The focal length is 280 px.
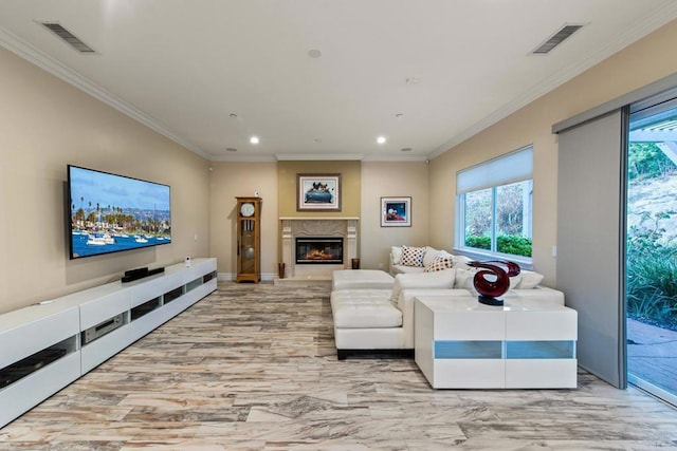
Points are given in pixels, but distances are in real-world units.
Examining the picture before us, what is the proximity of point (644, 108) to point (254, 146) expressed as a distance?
17.4 feet

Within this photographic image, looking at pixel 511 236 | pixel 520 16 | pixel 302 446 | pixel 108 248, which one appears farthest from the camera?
pixel 511 236

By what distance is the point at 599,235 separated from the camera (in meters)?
2.47

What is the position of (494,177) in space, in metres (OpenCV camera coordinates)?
(2.31, -0.70, 4.21)

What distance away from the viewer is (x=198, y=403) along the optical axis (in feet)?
7.09

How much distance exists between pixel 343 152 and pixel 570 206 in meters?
4.27

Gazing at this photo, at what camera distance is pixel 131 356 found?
2912mm

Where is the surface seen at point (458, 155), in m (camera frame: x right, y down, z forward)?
(2.20, -1.28, 5.21)

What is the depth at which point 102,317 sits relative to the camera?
2.70 m

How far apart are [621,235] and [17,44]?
16.9ft

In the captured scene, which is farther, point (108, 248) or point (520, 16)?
point (108, 248)

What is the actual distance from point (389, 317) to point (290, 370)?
1073 mm

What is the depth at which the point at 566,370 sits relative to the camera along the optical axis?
2.31 m

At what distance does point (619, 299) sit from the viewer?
231 centimetres

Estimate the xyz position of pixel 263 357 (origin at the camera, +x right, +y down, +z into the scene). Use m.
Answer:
(-0.76, 1.35, 2.90)

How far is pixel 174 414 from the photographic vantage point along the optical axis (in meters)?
2.04

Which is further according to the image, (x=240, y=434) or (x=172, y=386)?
(x=172, y=386)

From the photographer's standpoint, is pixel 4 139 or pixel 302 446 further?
pixel 4 139

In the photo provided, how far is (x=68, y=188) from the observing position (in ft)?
8.93

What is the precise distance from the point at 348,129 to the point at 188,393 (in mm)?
3977

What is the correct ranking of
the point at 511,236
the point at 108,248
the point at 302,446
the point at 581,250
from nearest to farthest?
the point at 302,446, the point at 581,250, the point at 108,248, the point at 511,236

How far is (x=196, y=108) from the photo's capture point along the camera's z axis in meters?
3.77

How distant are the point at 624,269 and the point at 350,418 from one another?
8.07ft
